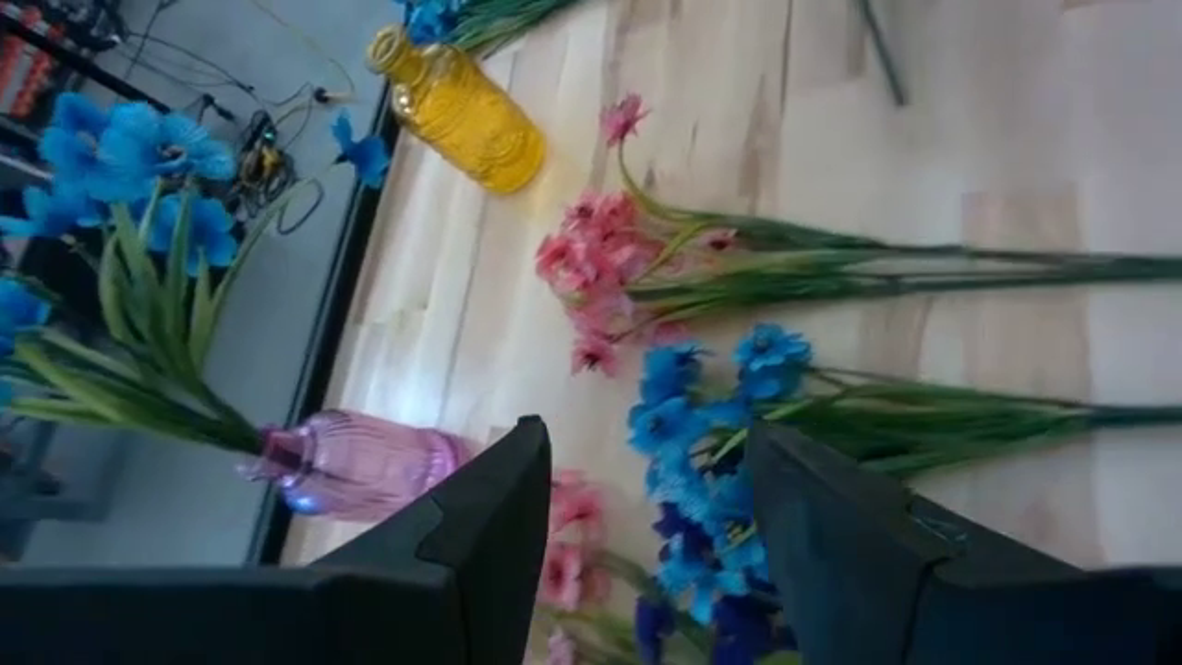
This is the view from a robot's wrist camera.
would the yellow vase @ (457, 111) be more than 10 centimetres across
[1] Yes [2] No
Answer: [2]
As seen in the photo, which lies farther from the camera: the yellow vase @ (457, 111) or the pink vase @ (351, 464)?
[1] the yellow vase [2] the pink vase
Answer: [1]
